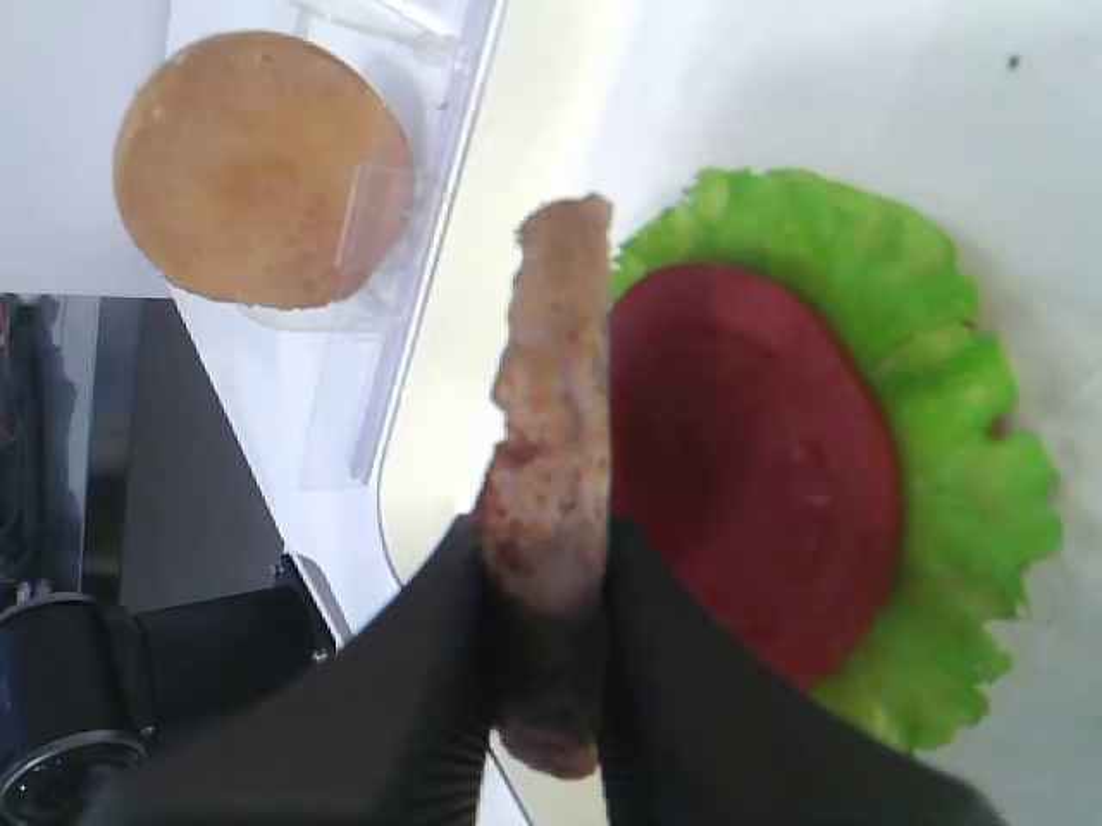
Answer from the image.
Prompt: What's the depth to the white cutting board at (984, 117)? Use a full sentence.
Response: From the viewpoint of this photo, the white cutting board at (984, 117) is 14.4 cm away.

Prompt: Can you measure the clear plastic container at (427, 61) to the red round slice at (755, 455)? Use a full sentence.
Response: A straight line from the clear plastic container at (427, 61) to the red round slice at (755, 455) would be 21.1 cm long.

